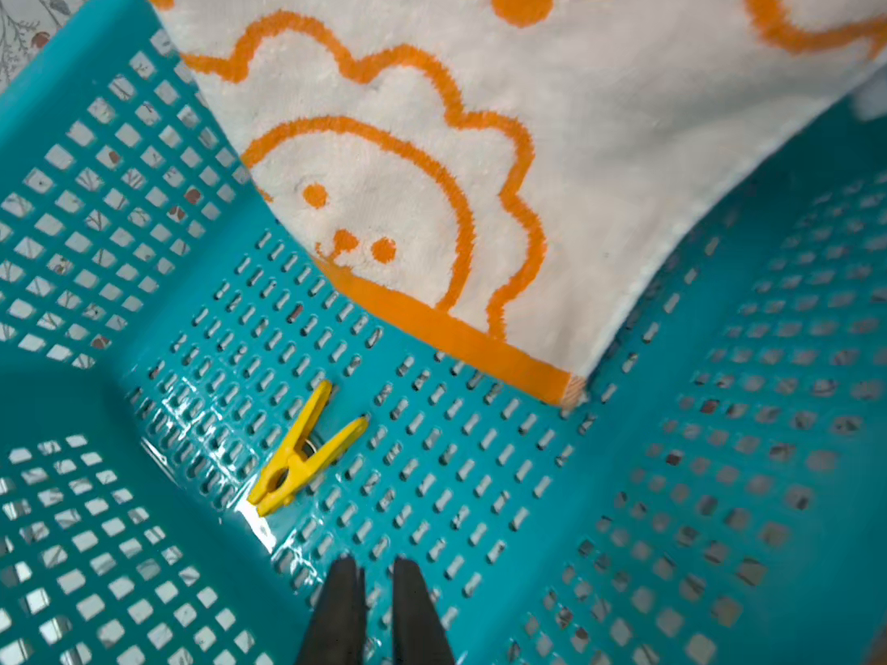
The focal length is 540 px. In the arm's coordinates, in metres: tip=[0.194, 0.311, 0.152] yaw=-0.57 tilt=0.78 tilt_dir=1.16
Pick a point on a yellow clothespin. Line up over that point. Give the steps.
Yellow clothespin: at (292, 467)
Going straight down, the gripper lands at: (429, 522)
Gap right in the image: about -0.056 m
Gap up in the image: about 0.020 m
Image right, in the arm's axes = (cos(yaw), sin(yaw)) = (cos(-0.57), sin(-0.57)) = (0.842, -0.540)
Image up, in the arm's axes = (-sin(yaw), cos(yaw)) = (0.540, 0.842)
Move = gap right * image right + gap up * image up = -0.056 * (0.842, -0.540) + 0.020 * (0.540, 0.842) = (-0.036, 0.047) m
New position = tip + move = (0.194, 0.311) + (-0.036, 0.047) = (0.158, 0.358) m
Distance to move = sqrt((-0.036)^2 + 0.047^2) = 0.059 m
Lined up before moving (within 0.02 m)? 0.059 >= 0.02, so no
